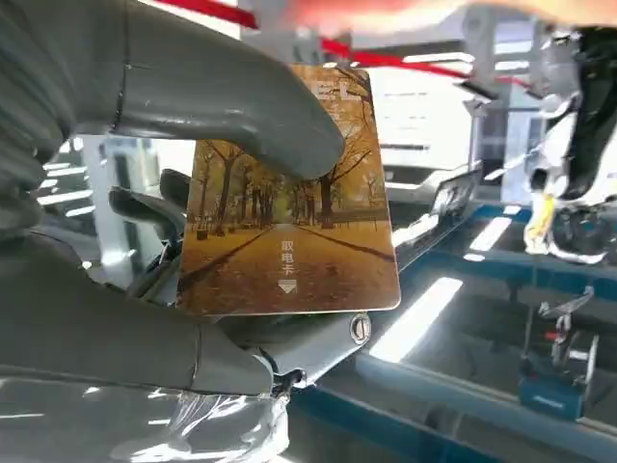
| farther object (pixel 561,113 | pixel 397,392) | Pixel 397,392. |
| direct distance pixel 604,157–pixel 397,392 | 5.4 feet. |
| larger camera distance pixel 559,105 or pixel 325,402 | Pixel 325,402. |
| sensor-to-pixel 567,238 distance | 5.6 feet. |
